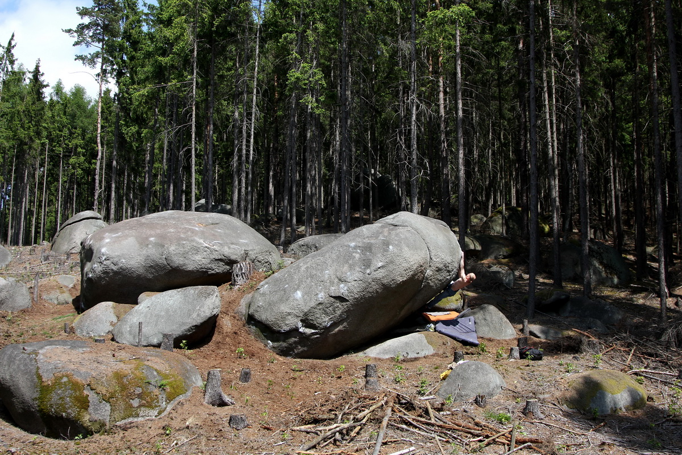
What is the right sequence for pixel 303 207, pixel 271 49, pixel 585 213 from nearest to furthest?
pixel 585 213
pixel 271 49
pixel 303 207

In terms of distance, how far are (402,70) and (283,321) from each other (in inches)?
529

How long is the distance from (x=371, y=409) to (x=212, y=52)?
1959 cm

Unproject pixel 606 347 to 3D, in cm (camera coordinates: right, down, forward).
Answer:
(563, 254, 999)

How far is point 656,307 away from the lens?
15.1 m

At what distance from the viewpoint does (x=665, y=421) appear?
672 cm

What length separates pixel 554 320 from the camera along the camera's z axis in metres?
13.0

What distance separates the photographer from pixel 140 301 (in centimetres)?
1048

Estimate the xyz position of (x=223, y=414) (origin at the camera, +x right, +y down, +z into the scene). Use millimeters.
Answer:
(-1602, 2544, 6395)

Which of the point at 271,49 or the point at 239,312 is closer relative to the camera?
the point at 239,312

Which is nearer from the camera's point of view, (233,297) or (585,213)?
(233,297)

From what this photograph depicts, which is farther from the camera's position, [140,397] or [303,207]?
[303,207]

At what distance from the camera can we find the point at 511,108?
89.5ft

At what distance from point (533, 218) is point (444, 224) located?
472 centimetres

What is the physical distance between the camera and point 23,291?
12016mm

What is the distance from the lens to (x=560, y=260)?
16938 mm

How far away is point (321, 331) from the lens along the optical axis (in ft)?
29.9

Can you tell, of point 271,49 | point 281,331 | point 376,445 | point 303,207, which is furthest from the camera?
point 303,207

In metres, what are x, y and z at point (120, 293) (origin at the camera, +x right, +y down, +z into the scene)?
(-5.23, 1.57, 11.16)

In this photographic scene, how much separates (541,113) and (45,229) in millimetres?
56754

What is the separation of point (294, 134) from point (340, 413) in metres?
16.3

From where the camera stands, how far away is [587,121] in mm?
17594

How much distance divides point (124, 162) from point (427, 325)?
32311 mm
